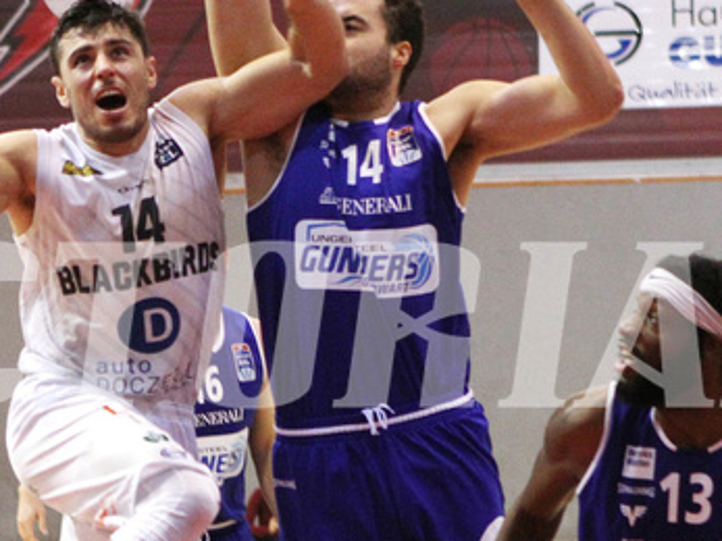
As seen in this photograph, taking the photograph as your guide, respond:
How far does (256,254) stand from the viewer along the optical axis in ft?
32.0

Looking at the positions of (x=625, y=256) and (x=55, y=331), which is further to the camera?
(x=625, y=256)

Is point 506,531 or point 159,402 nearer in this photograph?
point 506,531

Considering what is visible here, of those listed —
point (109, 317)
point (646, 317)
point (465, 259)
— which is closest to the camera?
point (646, 317)

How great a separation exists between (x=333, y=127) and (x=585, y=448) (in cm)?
227

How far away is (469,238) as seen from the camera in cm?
3042

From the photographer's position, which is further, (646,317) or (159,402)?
(159,402)

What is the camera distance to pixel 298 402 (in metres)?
9.48

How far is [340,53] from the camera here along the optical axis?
30.5ft

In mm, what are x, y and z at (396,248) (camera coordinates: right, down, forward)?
(93, -57, 9516)

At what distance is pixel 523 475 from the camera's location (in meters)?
30.1

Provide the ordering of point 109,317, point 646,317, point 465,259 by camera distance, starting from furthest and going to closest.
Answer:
1. point 465,259
2. point 109,317
3. point 646,317

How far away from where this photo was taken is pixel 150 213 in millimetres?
9454

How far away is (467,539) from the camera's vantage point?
9281mm

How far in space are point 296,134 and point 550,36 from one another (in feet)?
3.33

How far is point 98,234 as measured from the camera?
937 cm

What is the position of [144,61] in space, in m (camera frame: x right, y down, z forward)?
(-0.58, -0.56, 9.66)

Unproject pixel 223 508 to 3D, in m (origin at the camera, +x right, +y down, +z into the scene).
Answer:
(-0.46, 0.80, 12.17)

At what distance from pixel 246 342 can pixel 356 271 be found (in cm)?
390

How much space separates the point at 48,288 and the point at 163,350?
356mm

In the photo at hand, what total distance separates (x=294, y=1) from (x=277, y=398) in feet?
3.84

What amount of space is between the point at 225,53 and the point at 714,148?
2157cm

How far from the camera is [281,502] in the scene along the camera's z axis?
947 cm
